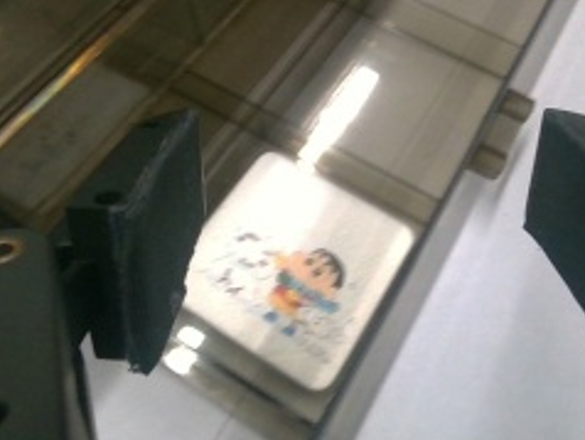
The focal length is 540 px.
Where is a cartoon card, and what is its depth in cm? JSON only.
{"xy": [303, 249], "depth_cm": 17.1}
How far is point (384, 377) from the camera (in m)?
0.153
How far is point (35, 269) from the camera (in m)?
0.064
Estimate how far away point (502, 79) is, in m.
0.195
